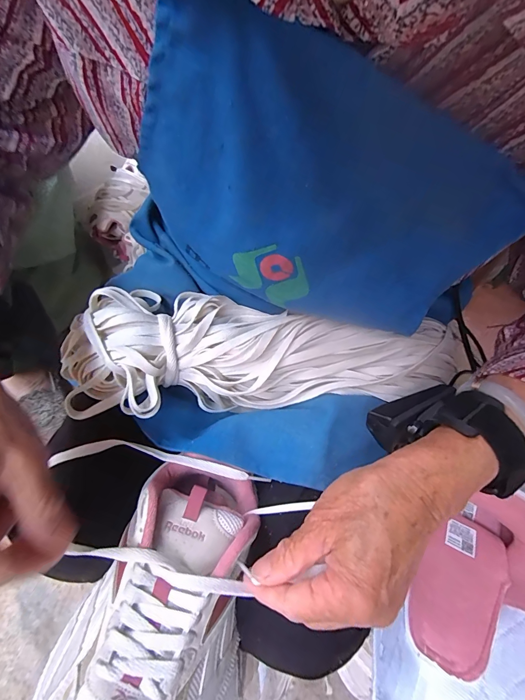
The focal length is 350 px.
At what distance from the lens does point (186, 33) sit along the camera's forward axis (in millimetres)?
170

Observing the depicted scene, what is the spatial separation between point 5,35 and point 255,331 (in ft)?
0.795

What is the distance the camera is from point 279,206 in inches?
9.03

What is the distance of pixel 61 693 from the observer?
0.206m

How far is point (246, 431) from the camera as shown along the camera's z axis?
0.300 metres

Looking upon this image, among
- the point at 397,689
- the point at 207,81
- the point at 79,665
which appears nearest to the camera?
the point at 207,81

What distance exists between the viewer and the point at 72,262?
0.788 metres

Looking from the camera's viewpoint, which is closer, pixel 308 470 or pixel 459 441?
pixel 459 441

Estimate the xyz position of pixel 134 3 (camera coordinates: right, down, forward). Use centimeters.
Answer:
(-6.5, -17.6, 17.7)

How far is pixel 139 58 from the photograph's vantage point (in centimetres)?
19.6

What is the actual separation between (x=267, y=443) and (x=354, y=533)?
11.8cm

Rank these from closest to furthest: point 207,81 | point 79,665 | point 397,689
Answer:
point 207,81 → point 79,665 → point 397,689

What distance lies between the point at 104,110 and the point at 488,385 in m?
0.306

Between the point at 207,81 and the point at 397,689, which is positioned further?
the point at 397,689

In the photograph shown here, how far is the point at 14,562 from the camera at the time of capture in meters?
0.176

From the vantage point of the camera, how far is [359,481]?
0.669 feet

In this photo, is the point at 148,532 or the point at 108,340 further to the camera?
the point at 108,340

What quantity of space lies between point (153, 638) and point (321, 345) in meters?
0.236

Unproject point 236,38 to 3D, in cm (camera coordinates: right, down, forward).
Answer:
(-1.2, -14.7, 16.4)

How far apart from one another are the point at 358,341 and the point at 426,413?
86 millimetres

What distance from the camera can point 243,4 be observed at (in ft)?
0.492

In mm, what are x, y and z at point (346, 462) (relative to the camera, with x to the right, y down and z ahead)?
(69, 93, 286)

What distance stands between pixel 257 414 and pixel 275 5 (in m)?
0.258
